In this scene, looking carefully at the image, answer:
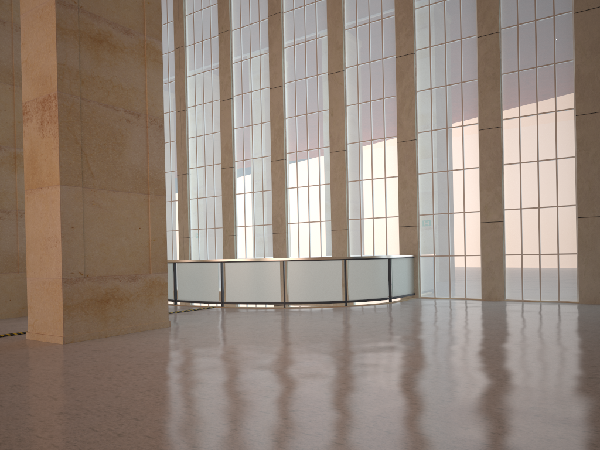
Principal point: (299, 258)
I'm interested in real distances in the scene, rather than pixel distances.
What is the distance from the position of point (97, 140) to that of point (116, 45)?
2510mm

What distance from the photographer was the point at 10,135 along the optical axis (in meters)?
17.1

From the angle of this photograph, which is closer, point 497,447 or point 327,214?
point 497,447

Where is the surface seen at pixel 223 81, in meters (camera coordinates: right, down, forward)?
(-3.95, -9.20, 26.82)

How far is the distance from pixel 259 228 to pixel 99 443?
2090 cm

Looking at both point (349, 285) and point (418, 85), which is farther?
point (418, 85)

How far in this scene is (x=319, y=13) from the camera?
2367 centimetres

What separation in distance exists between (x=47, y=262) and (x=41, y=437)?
726 cm

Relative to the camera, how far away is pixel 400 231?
21.5 m

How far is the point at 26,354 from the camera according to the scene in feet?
33.7

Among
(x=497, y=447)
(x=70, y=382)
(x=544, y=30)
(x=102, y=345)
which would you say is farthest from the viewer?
(x=544, y=30)

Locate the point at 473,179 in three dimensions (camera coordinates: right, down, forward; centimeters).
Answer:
(665, -307, 1993)

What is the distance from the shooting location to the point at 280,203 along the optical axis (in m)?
24.9

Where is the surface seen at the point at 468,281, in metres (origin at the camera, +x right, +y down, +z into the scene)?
(6.53, 0.87, 20.09)

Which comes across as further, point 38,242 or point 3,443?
point 38,242

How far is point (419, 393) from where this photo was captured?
6852 mm

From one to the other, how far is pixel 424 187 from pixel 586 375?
14.2 metres

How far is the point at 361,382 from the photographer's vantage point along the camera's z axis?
7476 mm

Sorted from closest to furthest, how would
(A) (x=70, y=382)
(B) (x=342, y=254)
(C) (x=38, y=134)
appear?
1. (A) (x=70, y=382)
2. (C) (x=38, y=134)
3. (B) (x=342, y=254)

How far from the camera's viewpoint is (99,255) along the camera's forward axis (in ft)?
40.3

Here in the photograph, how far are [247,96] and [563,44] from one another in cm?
1434

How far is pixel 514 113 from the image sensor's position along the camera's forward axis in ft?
62.5

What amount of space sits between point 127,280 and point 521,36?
638 inches
